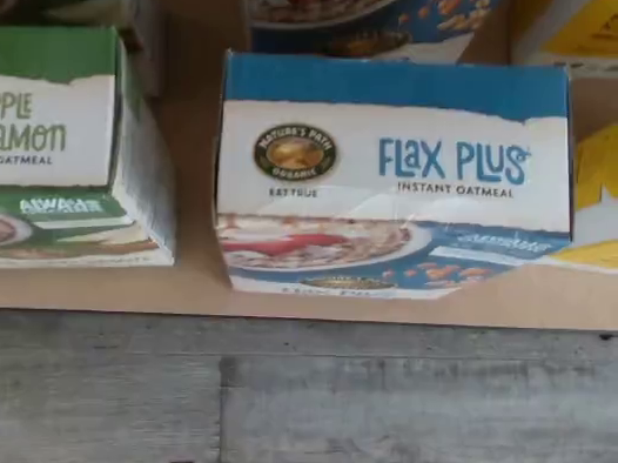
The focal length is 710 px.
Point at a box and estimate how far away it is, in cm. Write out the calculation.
Pixel: (389, 180)
Endpoints: (217, 171), (569, 187)
Span in pixels = sqrt((569 - 217)^2 + (187 - 171)^2) = 352 px
True span: about 12.2 cm
Distance = focal length * true span / span in pixels = 710 * 12.2 / 352 = 24.6 cm
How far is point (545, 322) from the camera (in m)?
0.441
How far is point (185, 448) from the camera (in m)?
0.501
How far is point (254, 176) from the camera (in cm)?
24.7
